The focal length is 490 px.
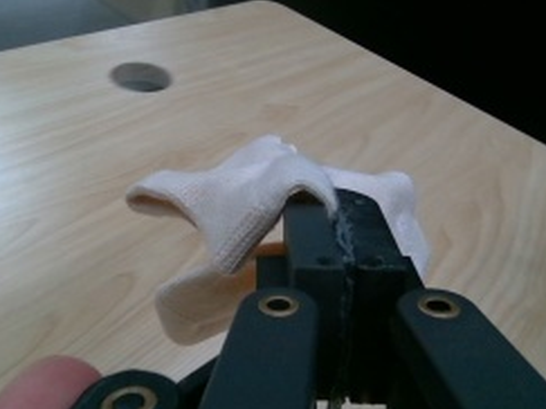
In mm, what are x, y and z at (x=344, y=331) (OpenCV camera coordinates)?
(13, 22, 85)

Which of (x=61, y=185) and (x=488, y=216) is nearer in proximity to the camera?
(x=61, y=185)

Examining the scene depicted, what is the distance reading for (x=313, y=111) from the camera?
0.42 m

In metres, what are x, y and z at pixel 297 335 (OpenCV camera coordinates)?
(0.003, 0.018, 0.066)

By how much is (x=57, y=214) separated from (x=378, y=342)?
0.775 feet

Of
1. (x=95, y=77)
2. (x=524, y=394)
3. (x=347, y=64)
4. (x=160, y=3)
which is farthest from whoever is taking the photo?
(x=160, y=3)

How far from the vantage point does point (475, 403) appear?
0.05m

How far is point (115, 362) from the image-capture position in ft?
0.71

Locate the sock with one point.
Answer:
(246, 201)

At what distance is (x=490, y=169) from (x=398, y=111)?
0.323 feet

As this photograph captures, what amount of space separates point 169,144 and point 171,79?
0.09 m

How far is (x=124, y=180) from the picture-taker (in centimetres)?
30.7

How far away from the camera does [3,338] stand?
21.5 cm

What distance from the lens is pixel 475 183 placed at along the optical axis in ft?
1.27

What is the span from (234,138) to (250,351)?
31.2 cm

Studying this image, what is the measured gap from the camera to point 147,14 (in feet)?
6.48

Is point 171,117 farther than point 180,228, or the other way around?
point 171,117

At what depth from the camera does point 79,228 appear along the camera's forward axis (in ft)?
0.89
